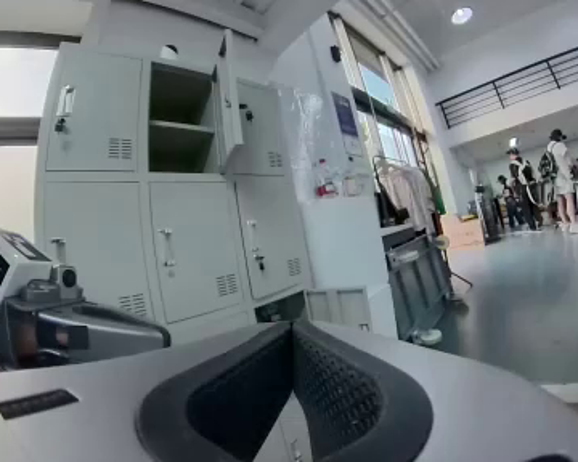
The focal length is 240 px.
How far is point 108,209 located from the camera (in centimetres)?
58.3

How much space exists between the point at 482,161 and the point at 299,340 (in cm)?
715.3

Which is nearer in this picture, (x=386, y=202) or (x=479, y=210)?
(x=386, y=202)

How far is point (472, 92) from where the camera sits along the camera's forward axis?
4428 mm

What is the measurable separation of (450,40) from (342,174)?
6208 mm

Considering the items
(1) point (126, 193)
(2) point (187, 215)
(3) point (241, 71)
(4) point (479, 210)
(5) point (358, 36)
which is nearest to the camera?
(1) point (126, 193)

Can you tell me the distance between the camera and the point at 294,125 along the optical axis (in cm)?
118.4

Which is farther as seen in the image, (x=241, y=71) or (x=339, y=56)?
(x=339, y=56)

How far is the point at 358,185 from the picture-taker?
1297 millimetres

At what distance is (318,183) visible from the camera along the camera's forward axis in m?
1.225

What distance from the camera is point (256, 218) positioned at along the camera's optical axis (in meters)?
0.889

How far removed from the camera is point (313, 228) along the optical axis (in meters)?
1.028

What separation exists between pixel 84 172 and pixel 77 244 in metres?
0.196

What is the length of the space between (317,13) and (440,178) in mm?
4630

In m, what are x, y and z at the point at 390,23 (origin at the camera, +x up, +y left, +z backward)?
(4.053, -2.000, -3.505)

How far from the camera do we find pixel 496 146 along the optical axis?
15.196 feet

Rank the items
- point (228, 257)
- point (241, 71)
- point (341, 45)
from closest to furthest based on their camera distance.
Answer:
point (228, 257) < point (241, 71) < point (341, 45)

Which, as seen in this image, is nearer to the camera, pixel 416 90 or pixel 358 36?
pixel 358 36

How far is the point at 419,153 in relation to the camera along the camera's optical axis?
433.3 cm

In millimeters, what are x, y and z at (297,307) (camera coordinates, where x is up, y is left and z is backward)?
(-354, -39, -1111)

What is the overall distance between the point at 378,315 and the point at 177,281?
96.1cm

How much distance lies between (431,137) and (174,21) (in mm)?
5310

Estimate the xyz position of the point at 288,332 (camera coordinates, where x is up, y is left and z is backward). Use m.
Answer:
(-0.048, 0.001, -0.111)
